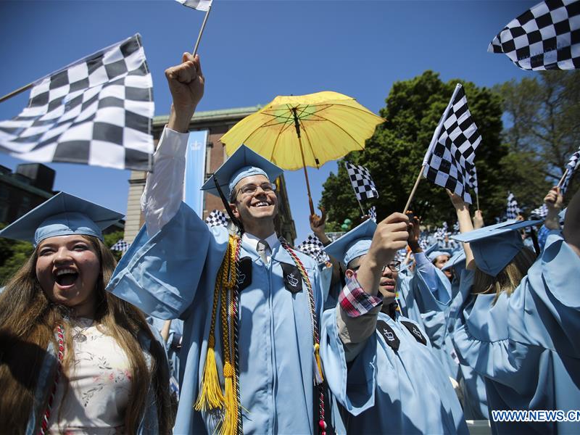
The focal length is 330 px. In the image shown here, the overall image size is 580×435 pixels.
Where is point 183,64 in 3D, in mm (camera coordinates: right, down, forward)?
(-572, -819, 1744)

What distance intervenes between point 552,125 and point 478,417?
2003 centimetres

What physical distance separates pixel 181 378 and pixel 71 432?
1.95ft

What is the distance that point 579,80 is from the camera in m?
13.2

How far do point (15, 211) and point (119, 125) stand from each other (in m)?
45.6

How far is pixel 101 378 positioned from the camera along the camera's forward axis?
1715 mm

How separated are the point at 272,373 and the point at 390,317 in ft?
3.97

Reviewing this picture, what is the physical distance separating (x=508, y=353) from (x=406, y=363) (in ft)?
2.87

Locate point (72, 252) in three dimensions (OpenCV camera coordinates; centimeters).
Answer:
(-132, 21, 196)

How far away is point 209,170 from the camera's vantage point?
1028 inches

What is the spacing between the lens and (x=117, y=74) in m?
1.78

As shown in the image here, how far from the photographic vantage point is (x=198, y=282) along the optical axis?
1941 millimetres

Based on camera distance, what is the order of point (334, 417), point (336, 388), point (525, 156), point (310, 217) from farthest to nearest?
point (525, 156) > point (310, 217) > point (334, 417) > point (336, 388)

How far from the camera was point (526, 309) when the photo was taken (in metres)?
2.27

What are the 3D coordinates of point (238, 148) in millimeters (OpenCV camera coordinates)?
(-405, -540, 2584)

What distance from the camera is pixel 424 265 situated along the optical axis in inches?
155

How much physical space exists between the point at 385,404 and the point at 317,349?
0.53 m

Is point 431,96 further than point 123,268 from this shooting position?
Yes

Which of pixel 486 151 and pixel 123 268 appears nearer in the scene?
pixel 123 268

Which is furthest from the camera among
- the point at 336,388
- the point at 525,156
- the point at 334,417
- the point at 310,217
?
the point at 525,156

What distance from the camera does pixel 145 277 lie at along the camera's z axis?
5.94 ft

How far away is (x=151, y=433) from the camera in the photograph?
1.88 m

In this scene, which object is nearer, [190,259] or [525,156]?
[190,259]
